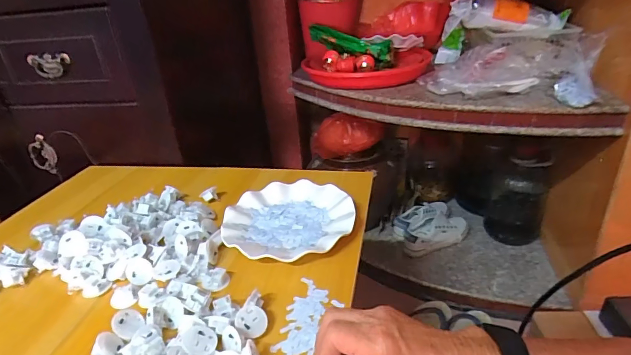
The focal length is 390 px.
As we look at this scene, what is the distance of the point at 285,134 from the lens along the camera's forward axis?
54.45 inches

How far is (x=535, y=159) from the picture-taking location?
1.120 m

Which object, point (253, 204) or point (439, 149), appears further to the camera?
point (439, 149)

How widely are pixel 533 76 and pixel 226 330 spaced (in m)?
0.813

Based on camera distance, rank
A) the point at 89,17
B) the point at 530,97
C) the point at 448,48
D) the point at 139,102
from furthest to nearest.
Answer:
the point at 448,48
the point at 530,97
the point at 139,102
the point at 89,17

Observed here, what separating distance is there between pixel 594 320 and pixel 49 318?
33.42 inches

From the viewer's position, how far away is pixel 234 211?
0.585 metres

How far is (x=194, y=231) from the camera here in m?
0.546

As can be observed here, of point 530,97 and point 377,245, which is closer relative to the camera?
point 530,97

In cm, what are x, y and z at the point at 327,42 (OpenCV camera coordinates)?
(3.5, -40.0, 115.4)

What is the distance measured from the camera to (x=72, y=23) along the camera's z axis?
703 millimetres

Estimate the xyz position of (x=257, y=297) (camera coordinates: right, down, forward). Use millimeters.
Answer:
(-62, 129, 425)

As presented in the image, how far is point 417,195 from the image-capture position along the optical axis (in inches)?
55.81

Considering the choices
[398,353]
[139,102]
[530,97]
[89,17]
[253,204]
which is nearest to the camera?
[398,353]

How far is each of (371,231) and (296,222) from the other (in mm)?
808

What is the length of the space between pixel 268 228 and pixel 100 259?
0.215 metres

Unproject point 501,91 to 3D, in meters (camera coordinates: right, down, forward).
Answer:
(0.397, -0.185, 0.840)

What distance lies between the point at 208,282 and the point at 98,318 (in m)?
0.127

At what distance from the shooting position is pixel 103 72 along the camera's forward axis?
75.4 cm

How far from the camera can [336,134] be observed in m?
1.172

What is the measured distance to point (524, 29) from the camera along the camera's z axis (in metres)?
0.893

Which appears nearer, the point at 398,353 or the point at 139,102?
the point at 398,353

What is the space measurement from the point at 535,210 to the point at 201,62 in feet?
3.506
